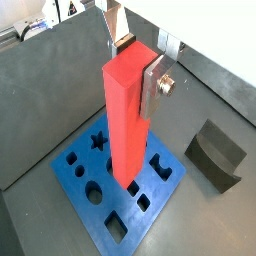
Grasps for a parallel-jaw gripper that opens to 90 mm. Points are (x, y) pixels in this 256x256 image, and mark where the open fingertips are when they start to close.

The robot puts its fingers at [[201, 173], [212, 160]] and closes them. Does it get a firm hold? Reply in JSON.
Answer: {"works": true}

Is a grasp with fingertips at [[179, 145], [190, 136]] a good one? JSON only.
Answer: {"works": false, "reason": "off_balance"}

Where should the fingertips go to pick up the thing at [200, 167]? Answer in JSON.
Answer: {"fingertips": [[225, 167], [231, 198]]}

